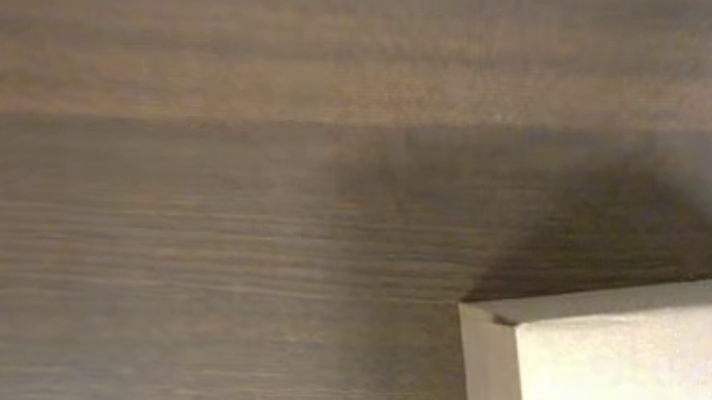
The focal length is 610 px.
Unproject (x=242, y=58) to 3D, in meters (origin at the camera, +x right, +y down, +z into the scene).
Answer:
(-0.069, -0.085, 0.367)

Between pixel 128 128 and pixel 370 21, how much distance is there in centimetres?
16.0

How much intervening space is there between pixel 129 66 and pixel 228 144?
0.08 m

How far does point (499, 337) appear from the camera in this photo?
278 millimetres

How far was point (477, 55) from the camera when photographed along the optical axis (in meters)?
0.38

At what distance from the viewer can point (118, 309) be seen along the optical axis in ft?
1.14

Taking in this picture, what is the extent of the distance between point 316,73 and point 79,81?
0.470 ft

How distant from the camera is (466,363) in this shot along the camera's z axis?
1.151ft

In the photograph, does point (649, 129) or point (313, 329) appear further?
point (649, 129)

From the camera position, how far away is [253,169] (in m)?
0.36

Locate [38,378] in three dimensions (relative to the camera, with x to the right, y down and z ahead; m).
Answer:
(-0.185, 0.104, 0.339)

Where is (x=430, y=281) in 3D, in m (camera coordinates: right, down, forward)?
(0.044, 0.048, 0.360)

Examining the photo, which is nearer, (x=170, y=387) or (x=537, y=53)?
(x=170, y=387)

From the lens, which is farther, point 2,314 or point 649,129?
point 649,129

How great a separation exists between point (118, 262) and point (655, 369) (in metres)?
0.28

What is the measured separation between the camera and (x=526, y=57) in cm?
37.8

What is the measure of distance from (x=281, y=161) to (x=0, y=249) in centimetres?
17.4

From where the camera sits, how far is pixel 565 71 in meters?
0.38

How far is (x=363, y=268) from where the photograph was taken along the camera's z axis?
1.174 feet

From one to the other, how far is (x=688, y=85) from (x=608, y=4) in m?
0.07

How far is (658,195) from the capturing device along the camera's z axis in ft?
1.23
